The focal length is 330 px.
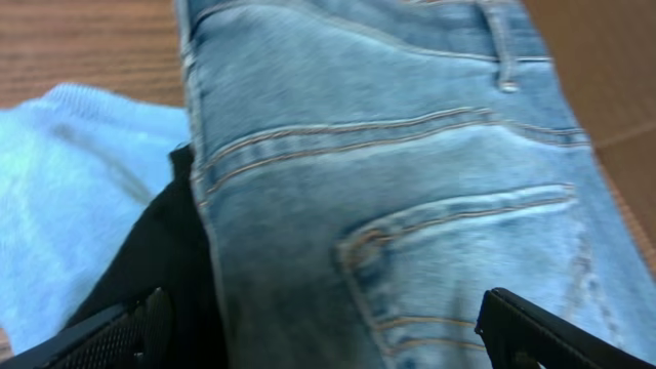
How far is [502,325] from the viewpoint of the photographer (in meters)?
0.084

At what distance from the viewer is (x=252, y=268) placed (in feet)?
0.301

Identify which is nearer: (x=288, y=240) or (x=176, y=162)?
(x=288, y=240)

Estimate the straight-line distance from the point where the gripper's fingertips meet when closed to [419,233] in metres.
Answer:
0.036

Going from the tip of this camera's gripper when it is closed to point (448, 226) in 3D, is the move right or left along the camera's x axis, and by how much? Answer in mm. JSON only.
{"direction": "right", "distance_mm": 41}

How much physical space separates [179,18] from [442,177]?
106 millimetres

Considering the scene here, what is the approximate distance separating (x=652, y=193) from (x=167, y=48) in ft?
1.004

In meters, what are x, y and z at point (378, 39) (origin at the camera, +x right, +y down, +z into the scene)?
(0.021, -0.057, 0.130)

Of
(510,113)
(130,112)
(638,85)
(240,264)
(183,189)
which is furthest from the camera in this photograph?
(638,85)

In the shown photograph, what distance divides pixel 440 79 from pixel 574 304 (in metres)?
0.109

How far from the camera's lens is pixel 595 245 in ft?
0.518

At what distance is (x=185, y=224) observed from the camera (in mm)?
108

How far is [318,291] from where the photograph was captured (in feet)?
0.308

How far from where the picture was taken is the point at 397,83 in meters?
0.127

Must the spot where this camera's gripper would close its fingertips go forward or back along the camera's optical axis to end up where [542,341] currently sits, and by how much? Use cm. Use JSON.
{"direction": "back", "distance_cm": 2.6}

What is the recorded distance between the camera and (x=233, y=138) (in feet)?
0.311

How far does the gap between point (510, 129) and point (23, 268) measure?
189 mm

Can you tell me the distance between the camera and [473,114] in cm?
14.0

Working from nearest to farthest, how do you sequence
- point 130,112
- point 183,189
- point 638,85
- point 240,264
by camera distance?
point 240,264, point 183,189, point 130,112, point 638,85

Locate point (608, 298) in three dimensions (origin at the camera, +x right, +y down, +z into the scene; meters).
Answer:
(0.128, 0.052, 0.149)

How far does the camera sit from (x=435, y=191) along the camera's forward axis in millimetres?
111

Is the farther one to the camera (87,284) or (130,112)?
(130,112)

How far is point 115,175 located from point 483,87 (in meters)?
0.159

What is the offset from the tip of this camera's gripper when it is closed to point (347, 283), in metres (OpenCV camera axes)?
(0.007, -0.006, 0.001)

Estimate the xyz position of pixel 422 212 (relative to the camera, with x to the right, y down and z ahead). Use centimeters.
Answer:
(3.1, 0.9, 10.5)

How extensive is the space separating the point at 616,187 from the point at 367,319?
9.39 inches

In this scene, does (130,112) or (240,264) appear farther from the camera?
(130,112)
